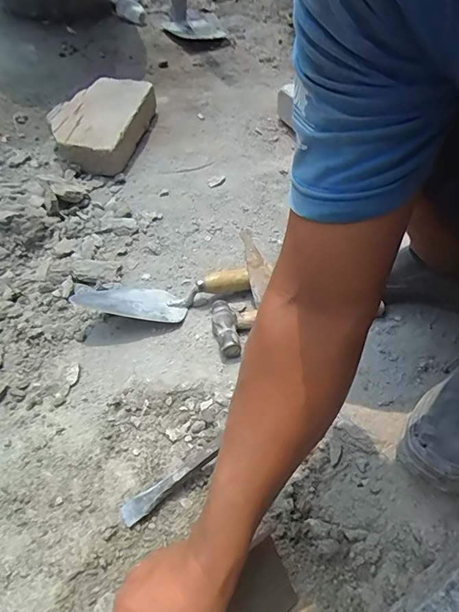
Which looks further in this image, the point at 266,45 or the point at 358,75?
the point at 266,45

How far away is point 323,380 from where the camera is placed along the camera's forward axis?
31.8 centimetres

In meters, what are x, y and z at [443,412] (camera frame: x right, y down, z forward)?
(0.234, 0.116, 0.455)

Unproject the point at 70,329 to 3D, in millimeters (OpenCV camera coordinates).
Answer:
(-233, 35, 610)

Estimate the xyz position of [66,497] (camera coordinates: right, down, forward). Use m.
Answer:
(-0.181, 0.213, 0.464)

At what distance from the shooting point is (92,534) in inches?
17.61

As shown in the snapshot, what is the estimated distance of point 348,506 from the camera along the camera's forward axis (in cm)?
46.5

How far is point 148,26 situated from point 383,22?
1.602 metres

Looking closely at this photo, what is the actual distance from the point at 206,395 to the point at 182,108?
902 millimetres

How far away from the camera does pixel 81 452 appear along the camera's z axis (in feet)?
1.609

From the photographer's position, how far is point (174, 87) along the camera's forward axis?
3.969ft

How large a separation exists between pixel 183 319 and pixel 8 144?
0.723m

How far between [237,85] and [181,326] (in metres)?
0.937

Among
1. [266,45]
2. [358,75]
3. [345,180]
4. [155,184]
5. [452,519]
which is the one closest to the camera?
[358,75]

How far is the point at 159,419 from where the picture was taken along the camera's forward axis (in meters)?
0.531

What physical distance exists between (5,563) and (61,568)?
0.058 meters

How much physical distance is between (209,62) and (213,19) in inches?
14.01

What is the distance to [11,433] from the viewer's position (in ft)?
1.675

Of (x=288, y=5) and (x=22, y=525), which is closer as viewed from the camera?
(x=22, y=525)

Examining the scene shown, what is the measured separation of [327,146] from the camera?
0.807ft

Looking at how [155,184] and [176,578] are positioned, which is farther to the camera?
[155,184]

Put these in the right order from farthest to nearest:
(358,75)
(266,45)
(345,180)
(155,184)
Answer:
1. (266,45)
2. (155,184)
3. (345,180)
4. (358,75)

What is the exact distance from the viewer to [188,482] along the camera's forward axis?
477 mm
